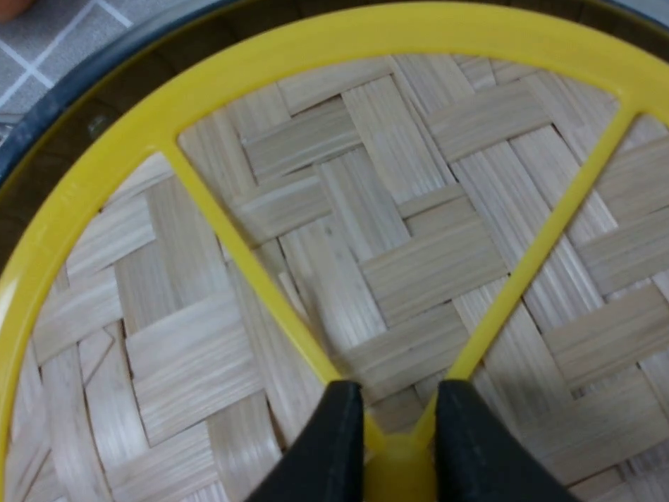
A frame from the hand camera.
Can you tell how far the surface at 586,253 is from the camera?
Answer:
13.2 cm.
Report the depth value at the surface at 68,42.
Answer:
28.9 cm.
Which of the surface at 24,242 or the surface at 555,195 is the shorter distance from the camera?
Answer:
The surface at 555,195.
